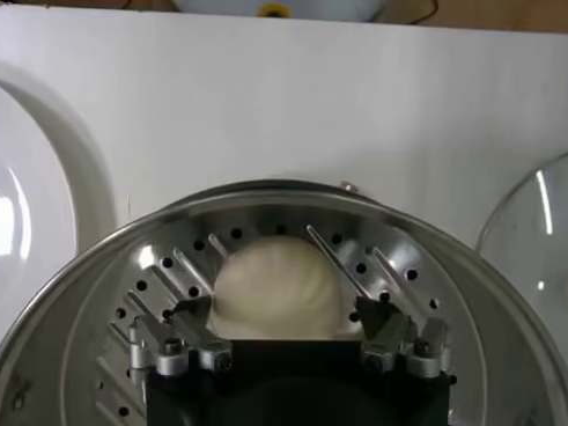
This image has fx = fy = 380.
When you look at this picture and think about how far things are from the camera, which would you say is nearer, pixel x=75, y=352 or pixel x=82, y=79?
pixel x=75, y=352
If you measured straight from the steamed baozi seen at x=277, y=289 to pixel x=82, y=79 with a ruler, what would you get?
29 centimeters
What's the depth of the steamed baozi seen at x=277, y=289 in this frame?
22 centimeters
